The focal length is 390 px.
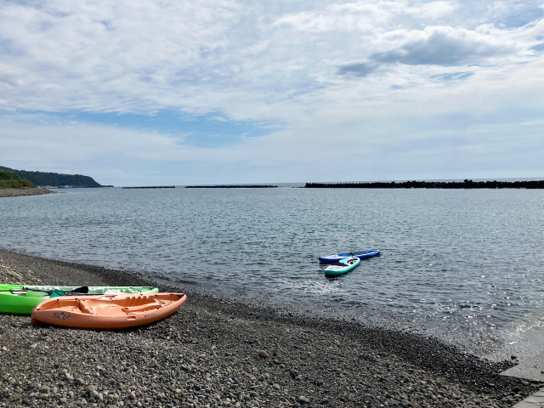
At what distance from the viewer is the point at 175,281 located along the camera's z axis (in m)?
17.9

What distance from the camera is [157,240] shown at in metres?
30.9

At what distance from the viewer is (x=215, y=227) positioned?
3955cm

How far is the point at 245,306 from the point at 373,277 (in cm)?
745

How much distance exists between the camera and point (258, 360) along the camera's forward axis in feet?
28.6

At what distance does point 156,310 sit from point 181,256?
1332 centimetres

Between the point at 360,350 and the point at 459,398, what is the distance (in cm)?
268

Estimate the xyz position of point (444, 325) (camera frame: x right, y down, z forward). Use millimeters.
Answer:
(5438, 3844, 12314)

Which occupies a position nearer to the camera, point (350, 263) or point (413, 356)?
point (413, 356)

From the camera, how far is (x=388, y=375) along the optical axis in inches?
333

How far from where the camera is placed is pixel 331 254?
24.6 metres

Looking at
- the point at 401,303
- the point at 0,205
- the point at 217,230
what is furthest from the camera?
the point at 0,205

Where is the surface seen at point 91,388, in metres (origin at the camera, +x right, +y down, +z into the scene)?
(-3.00, 3.05, 6.41)

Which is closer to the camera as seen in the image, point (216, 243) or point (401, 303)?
point (401, 303)

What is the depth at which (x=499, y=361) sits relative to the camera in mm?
9644

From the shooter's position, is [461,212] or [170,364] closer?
[170,364]

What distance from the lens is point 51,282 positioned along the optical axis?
50.9 feet

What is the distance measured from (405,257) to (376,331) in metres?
13.0

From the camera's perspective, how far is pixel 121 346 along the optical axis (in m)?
8.45

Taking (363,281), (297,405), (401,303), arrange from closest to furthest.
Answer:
(297,405)
(401,303)
(363,281)

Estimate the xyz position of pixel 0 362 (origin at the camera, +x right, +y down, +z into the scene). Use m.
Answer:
(-5.01, 2.93, 7.11)

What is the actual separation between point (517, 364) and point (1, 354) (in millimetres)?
11278

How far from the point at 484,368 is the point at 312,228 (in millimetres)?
29194
